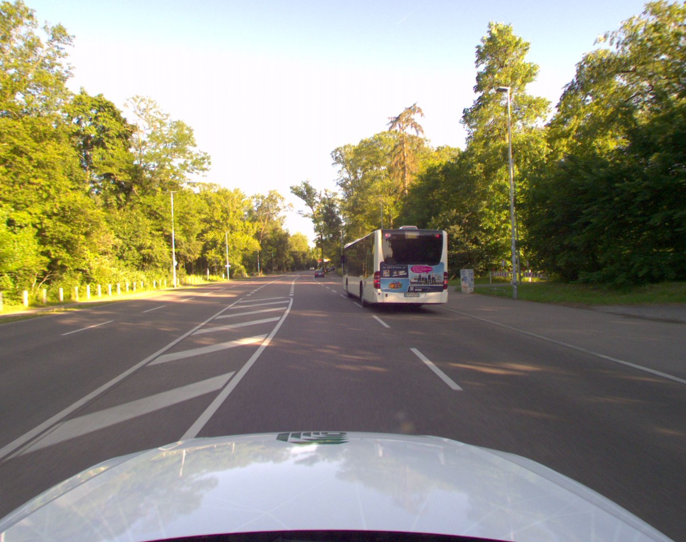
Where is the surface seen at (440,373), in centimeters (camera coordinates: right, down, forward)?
(137, 146, 640)

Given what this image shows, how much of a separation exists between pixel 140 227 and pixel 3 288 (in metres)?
22.2

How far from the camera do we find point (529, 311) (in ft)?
49.8

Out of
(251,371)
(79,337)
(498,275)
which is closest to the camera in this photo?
(251,371)

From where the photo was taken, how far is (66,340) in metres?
8.94

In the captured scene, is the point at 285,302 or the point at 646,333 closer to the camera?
the point at 646,333

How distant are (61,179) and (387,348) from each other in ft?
97.4

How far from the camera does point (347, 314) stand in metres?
14.4

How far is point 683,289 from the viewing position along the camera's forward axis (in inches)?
678

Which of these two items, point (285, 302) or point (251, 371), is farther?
point (285, 302)

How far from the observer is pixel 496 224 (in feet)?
134

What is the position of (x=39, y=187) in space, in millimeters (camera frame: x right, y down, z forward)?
(-19664, -5273, 25986)

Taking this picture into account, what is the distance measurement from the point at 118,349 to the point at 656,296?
18452 mm

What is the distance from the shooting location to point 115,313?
49.2 ft

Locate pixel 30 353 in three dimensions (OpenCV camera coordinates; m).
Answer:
(-5.73, 1.49, 7.37)

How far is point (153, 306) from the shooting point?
18.0 meters

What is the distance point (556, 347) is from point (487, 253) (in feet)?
109

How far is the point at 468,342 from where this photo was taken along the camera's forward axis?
902cm

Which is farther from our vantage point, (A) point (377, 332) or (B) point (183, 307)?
(B) point (183, 307)

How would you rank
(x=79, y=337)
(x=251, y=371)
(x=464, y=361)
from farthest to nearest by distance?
(x=79, y=337), (x=464, y=361), (x=251, y=371)

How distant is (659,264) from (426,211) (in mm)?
34863

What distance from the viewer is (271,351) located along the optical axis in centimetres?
787

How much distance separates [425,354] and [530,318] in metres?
6.79
